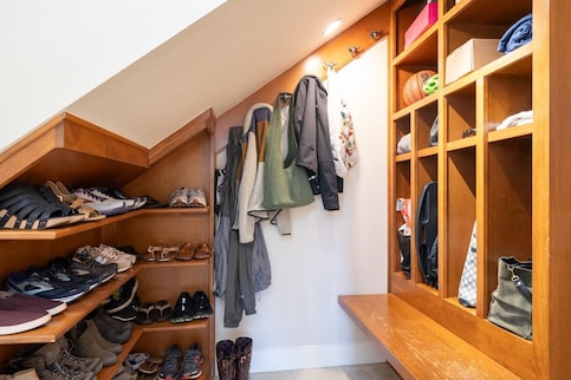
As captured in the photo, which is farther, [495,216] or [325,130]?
[325,130]

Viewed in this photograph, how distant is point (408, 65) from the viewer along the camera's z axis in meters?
2.11

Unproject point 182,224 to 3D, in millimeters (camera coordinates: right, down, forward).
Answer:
(-677, 231, 2062)

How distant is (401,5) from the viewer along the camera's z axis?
2.00m

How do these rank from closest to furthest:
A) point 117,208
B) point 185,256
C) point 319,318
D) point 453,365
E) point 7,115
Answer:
1. point 7,115
2. point 453,365
3. point 117,208
4. point 185,256
5. point 319,318

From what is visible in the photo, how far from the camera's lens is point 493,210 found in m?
1.31

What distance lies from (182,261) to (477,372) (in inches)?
58.7

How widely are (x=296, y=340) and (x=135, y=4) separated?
2092mm

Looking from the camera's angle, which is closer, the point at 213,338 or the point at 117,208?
the point at 117,208

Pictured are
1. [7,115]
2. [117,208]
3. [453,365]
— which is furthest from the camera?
[117,208]

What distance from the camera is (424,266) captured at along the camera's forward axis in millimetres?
1744

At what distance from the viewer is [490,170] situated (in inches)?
51.0

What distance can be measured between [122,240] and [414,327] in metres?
1.79

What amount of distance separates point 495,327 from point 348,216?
1.11 meters

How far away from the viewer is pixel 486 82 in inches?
50.2

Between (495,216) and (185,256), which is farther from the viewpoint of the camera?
(185,256)

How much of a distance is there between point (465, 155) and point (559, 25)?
0.64 m

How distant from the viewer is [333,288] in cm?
221

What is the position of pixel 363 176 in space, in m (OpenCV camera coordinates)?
(0.54, -0.09, 2.20)

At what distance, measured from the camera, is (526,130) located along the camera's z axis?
109 centimetres

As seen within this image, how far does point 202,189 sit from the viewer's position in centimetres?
205

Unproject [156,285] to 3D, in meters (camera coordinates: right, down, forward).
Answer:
(-0.83, 0.62, 2.02)

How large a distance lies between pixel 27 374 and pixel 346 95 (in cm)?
215
